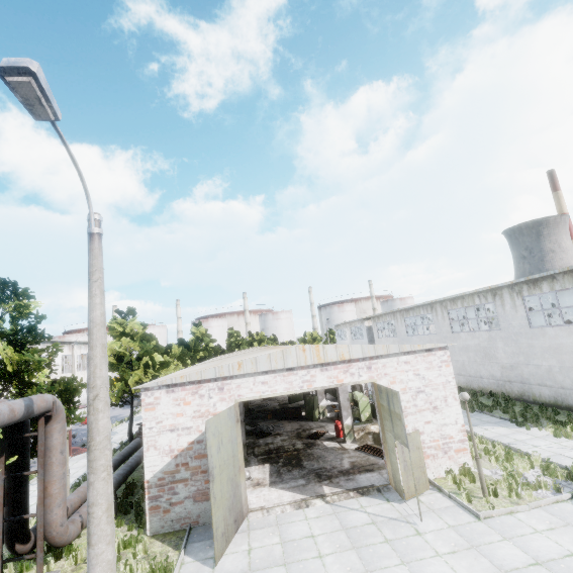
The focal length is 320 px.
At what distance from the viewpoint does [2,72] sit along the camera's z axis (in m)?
4.34

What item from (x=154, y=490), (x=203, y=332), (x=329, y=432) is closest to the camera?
(x=154, y=490)

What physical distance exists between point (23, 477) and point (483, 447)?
59.6 feet

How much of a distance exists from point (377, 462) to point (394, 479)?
3047mm

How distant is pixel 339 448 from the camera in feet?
57.1

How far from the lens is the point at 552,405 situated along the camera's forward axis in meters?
20.2

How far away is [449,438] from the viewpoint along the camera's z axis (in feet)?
43.6

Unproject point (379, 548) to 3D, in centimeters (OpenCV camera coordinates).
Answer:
(261, 740, 921)

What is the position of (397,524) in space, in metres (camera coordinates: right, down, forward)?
(3.46, 7.46, 10.19)

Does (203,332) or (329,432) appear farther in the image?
(203,332)

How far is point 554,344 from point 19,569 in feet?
87.4

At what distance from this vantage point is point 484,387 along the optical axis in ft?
84.2

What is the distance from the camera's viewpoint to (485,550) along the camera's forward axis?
8646 millimetres

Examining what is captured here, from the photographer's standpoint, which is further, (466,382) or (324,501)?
(466,382)

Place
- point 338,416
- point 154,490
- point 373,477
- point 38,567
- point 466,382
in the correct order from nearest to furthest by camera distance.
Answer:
point 38,567
point 154,490
point 373,477
point 338,416
point 466,382

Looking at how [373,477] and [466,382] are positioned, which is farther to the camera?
[466,382]

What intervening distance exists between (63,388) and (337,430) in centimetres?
1416

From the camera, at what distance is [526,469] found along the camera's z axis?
39.6ft

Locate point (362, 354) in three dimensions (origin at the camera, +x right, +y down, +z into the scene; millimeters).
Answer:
(3069, 2781, 13202)

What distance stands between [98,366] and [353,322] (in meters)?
50.3

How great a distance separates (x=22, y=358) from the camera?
10568 mm

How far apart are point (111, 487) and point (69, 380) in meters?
8.65

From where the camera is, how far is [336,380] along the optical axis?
43.0ft
